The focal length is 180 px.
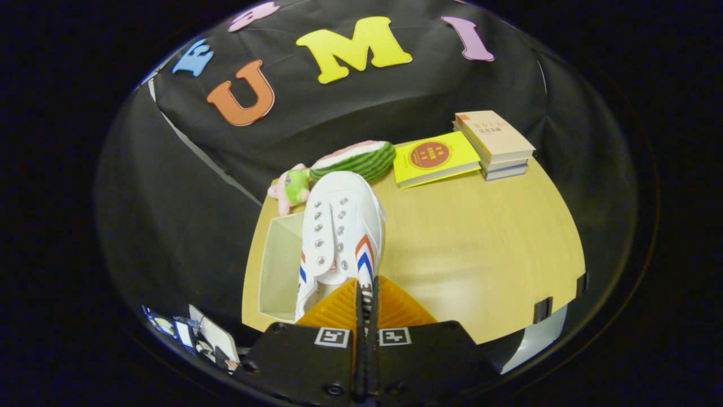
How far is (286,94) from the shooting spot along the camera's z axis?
19.74 inches

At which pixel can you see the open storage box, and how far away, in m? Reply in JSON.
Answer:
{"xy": [279, 265], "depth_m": 0.387}

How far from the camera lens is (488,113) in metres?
0.455

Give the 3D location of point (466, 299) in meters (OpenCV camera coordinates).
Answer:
(0.217, 0.232, 0.298)

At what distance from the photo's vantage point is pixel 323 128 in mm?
649

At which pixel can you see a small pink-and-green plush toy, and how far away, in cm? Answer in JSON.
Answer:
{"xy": [291, 189], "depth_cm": 57.8}

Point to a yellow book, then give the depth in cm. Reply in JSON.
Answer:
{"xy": [435, 158], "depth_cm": 50.1}

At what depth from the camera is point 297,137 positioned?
2.217ft

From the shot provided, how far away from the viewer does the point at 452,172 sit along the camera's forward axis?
474mm

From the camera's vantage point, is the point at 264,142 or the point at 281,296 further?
the point at 264,142

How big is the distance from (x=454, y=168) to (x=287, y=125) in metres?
0.646

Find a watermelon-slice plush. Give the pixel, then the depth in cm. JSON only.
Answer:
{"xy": [356, 158], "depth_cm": 50.9}

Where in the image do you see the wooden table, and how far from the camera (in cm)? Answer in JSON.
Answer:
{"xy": [480, 249], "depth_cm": 36.5}

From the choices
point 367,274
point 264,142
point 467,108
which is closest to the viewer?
point 367,274

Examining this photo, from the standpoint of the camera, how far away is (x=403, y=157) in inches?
22.33

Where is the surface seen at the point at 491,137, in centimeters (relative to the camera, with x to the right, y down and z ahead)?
(36.0, -22.7, 39.4)

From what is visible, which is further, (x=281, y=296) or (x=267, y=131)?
(x=267, y=131)

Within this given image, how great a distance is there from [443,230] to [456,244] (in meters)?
0.054

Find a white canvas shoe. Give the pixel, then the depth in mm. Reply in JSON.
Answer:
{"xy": [339, 226], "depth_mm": 153}

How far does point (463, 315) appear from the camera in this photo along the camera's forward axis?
10.79 inches

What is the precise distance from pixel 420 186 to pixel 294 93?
23.44 inches

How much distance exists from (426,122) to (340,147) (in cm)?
37.8

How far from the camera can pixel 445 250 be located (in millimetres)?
395
